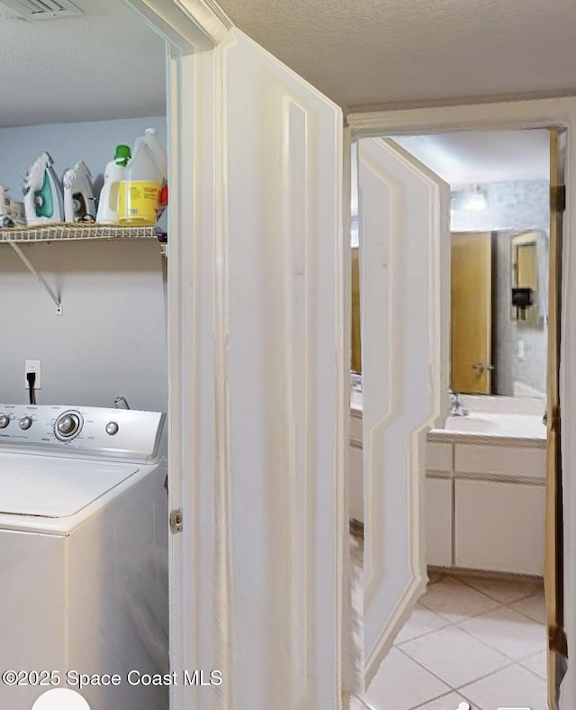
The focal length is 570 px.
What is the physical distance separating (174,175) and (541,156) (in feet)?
6.76

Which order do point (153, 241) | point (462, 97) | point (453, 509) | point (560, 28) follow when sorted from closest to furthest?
1. point (560, 28)
2. point (462, 97)
3. point (153, 241)
4. point (453, 509)

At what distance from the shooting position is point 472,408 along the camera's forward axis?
3.13 m

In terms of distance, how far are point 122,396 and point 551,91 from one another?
1716 millimetres

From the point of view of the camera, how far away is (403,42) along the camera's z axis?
4.39 ft

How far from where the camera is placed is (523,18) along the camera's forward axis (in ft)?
4.01

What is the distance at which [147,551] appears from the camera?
5.47ft

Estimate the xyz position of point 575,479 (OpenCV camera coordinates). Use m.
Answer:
(0.85, 0.37, 1.69)

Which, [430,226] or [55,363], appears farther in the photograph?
[430,226]

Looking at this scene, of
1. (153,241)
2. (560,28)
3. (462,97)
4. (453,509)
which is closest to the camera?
(560,28)

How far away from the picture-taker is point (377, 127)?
1.79m

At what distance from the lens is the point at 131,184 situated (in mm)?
1785

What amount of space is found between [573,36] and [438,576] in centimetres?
263

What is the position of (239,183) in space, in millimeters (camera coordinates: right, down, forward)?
(-109, -389, 1292)

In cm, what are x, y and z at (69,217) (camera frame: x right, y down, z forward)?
(-73, -46, 192)

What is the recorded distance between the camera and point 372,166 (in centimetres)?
263

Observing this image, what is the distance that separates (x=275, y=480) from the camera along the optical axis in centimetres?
137

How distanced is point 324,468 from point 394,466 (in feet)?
5.06

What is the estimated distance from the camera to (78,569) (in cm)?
135

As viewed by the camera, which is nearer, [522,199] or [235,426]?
[235,426]

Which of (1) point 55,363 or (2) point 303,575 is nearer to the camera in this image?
(2) point 303,575

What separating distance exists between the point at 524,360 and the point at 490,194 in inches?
36.3

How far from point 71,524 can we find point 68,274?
1.13 meters
